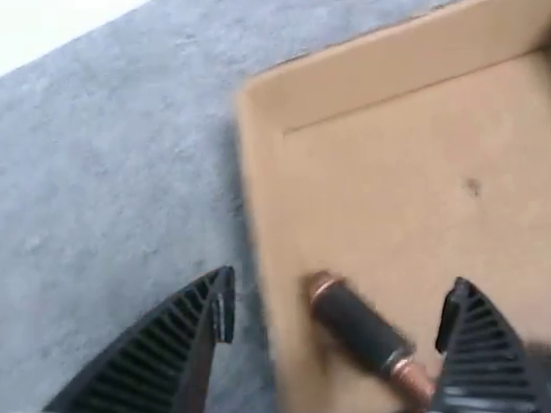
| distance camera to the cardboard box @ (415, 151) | 20.5 cm. |
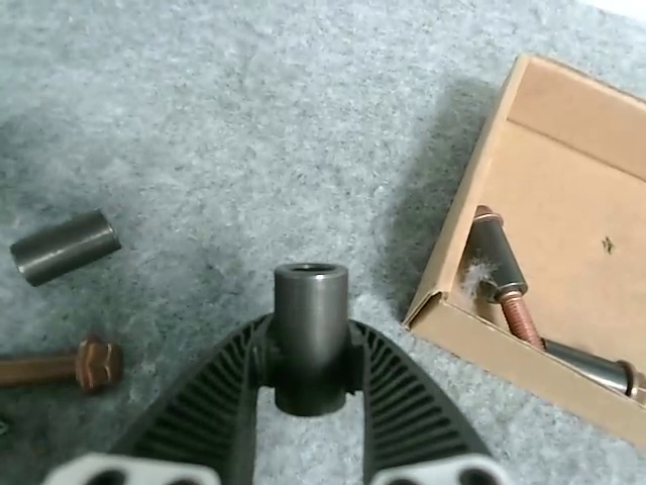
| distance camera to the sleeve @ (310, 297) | 10.6 cm. |
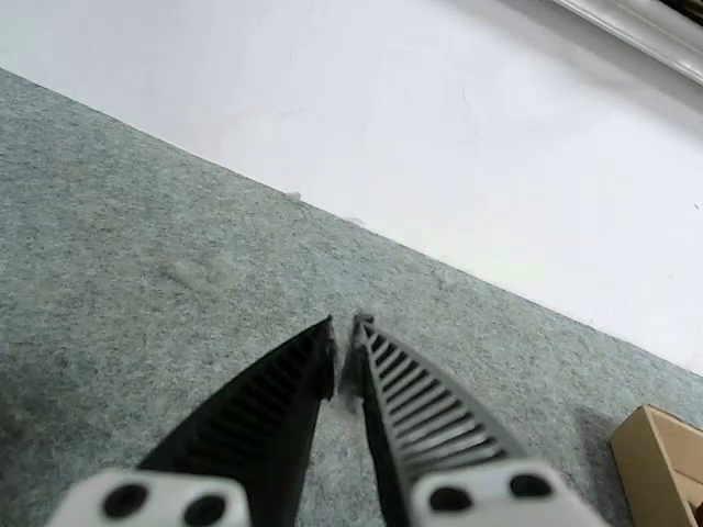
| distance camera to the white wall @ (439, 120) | 42.3 cm. |
